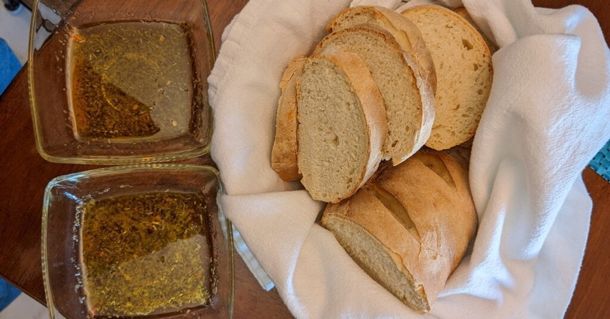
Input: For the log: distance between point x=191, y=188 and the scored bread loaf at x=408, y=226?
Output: approx. 17.9 cm
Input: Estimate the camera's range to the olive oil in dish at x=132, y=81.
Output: approx. 42.2 cm
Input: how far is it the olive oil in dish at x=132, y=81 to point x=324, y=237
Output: approx. 19.6 cm
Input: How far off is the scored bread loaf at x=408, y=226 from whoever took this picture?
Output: approx. 40.9 cm
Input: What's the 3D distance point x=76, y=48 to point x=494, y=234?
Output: approx. 35.6 cm
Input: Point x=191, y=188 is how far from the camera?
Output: approx. 44.1 cm
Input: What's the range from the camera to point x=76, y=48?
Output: approx. 42.4 cm
